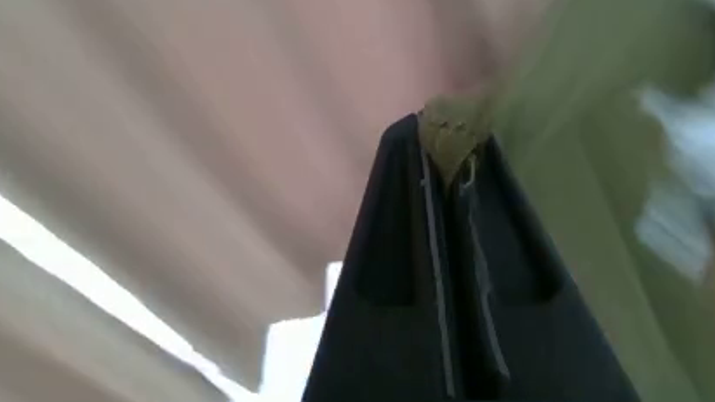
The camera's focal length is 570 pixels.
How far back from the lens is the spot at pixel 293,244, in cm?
102.8 cm
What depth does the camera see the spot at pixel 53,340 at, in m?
0.882 m
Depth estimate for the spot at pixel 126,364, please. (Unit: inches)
36.9 in
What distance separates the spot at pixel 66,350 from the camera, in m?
0.904 m
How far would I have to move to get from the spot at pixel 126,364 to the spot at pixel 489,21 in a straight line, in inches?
33.5 in
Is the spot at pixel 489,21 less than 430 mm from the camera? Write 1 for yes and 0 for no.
0
